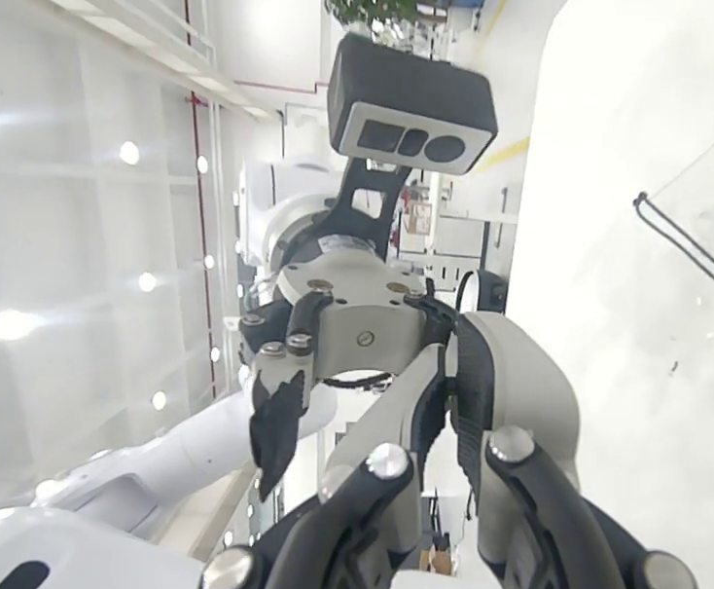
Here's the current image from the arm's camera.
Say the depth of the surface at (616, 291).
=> 35.0 cm.
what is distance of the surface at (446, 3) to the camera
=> 513.1 cm.
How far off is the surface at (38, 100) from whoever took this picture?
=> 528.3 cm.
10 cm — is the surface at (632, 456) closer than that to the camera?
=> No.
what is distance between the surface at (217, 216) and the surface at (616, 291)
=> 765.2 cm.
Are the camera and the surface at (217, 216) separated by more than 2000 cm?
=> No.
